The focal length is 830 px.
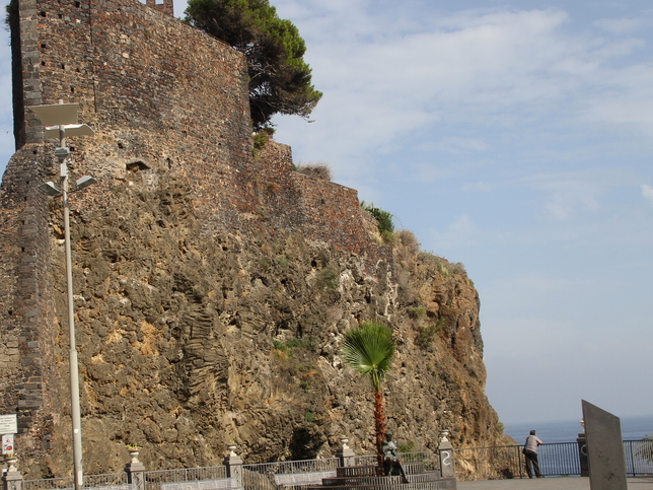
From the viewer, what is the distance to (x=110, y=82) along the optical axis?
25.3 m

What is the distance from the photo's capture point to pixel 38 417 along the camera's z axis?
19980 mm

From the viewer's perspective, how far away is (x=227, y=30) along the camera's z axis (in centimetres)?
3562

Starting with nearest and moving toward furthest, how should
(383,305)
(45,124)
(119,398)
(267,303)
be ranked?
(45,124) → (119,398) → (267,303) → (383,305)

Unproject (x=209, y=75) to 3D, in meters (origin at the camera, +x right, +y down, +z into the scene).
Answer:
(-4.13, -5.96, 29.27)

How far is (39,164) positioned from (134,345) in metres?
5.76

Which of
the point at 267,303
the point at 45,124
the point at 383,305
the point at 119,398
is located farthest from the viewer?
the point at 383,305

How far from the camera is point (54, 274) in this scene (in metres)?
22.4

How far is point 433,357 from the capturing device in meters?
37.3

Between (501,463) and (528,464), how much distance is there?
9.51 meters

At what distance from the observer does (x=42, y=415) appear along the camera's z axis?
2007 cm

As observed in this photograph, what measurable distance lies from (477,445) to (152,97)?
2213 centimetres

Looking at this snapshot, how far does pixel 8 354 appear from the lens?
2020 cm

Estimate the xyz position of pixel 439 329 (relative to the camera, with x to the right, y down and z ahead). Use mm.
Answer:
(5175, 3881, 38708)

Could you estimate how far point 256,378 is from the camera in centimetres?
2693

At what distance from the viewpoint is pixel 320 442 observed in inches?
1105

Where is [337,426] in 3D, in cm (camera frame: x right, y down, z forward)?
(38, 650, 2974)

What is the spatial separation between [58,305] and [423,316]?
19.3m

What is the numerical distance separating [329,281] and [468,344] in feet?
35.9

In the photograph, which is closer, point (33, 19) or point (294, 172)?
point (33, 19)

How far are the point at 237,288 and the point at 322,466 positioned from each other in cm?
676

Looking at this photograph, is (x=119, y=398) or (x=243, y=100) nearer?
(x=119, y=398)
